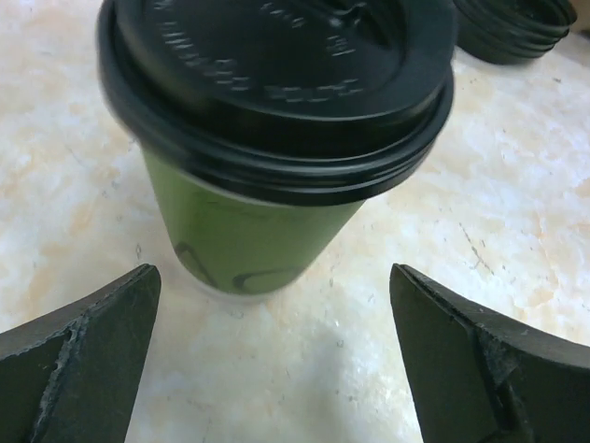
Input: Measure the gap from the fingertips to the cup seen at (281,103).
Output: 87 mm
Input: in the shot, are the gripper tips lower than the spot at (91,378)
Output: no
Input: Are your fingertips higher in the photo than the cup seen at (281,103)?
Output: no
